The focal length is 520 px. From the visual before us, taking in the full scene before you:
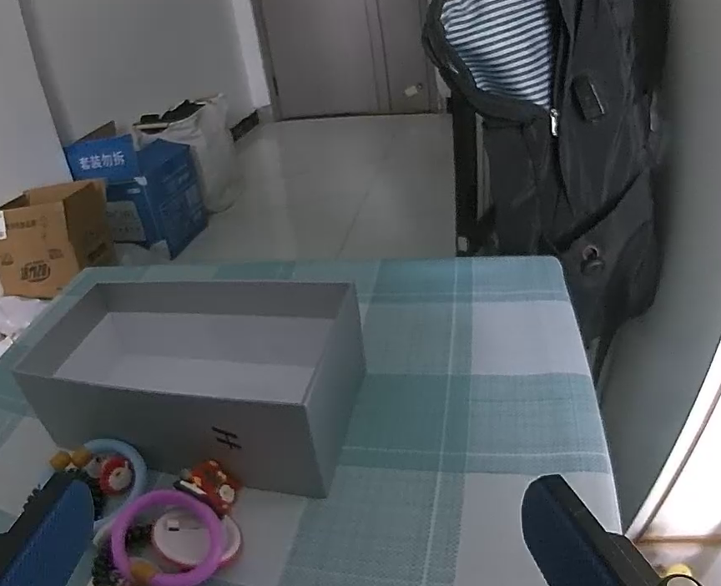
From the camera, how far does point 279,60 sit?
241.2 centimetres

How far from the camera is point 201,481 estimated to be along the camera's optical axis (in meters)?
0.221

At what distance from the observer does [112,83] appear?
4.738ft

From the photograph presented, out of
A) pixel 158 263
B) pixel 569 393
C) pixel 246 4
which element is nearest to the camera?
pixel 569 393

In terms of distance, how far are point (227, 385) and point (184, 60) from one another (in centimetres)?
195.1

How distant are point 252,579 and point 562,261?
1.150 ft

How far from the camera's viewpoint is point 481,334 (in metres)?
0.325

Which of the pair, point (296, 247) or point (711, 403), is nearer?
point (711, 403)

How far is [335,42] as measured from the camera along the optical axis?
2313 mm

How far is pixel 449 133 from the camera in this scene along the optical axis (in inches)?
83.31

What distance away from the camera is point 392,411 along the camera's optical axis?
0.279m

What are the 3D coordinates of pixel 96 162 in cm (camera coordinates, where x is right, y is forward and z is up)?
(-70.7, 123.6, 36.8)

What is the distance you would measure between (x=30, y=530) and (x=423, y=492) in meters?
0.190

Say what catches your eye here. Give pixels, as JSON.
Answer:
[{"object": "box", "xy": [214, 386]}]

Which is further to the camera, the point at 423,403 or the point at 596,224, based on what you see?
the point at 596,224

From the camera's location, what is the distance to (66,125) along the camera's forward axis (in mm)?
1270

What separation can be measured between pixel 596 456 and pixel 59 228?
1029mm

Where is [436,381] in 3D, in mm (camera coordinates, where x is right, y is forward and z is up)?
(45, 294, -51)
